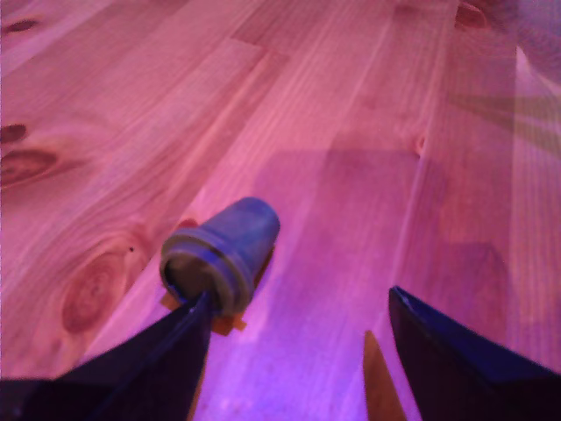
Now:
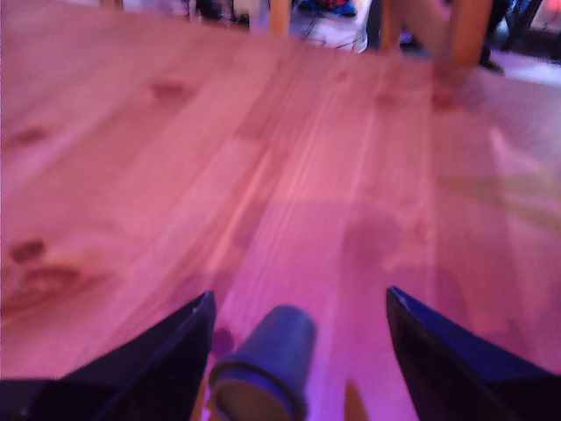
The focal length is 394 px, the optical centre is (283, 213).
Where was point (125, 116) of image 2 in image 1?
[122, 11]
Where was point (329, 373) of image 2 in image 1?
[290, 268]
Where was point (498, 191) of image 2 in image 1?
[509, 112]
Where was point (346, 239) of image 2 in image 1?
[333, 148]
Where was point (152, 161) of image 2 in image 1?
[143, 57]
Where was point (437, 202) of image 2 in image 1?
[440, 118]
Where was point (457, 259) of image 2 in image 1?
[447, 175]
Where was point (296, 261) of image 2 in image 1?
[276, 165]
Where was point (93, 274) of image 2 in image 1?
[70, 160]
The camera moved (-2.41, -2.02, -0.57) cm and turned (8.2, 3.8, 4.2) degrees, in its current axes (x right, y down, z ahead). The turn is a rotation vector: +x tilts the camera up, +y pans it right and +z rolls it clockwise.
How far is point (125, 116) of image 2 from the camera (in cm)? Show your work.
Match in image 1: (122, 11)
Lens distortion: small
Without the rotation = (122, 11) rotated by (-8.2, -3.8, -4.2) degrees = (89, 86)
Shift in x = 89 − 125 = -36 px
Pixels from centre = 89 − 283 = -194 px
Depth = (focal length × move right − pixels from centre × move ahead) ÷ shift = (394 × (-2.41) − (-194) × (-0.57)) ÷ (-36) = (-949.54 − 110.58) ÷ (-36) = -1060.12 ÷ (-36) = 29.4 cm
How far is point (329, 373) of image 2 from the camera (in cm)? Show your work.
Match in image 1: (290, 268)
Lens distortion: small
Without the rotation = (290, 268) rotated by (-8.2, -3.8, -4.2) degrees = (270, 327)
Shift in x = 270 − 329 = -59 px
Pixels from centre = 270 − 283 = -13 px
Depth = (focal length × move right − pixels from centre × move ahead) ÷ shift = (394 × (-2.41) − (-13) × (-0.57)) ÷ (-59) = (-949.54 − 7.41) ÷ (-59) = -956.95 ÷ (-59) = 16.2 cm
